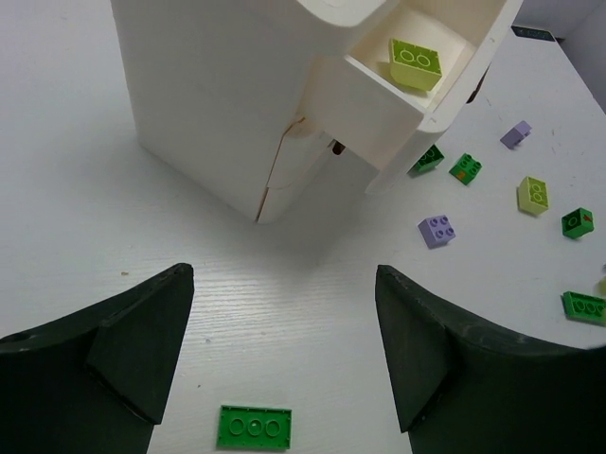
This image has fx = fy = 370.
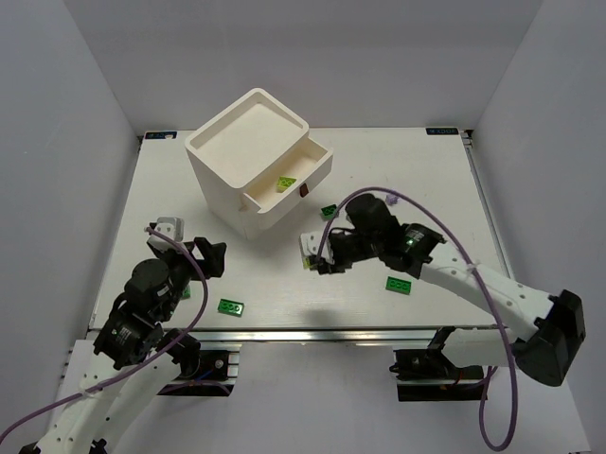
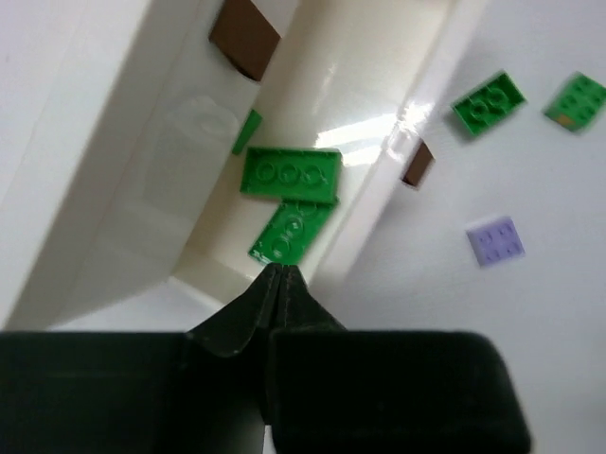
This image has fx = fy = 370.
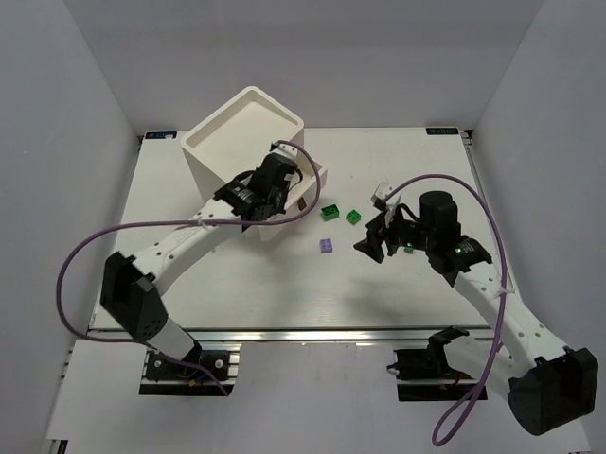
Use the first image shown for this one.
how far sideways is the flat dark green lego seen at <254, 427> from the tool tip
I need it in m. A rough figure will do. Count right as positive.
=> -0.03
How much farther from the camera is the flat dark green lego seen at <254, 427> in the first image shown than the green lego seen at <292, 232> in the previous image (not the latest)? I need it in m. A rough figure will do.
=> 0.09
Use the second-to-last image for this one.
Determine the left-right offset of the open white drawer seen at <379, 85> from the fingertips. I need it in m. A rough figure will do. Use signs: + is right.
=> 0.06
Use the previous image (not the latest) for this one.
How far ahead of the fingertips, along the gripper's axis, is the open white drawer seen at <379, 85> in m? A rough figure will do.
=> 0.15
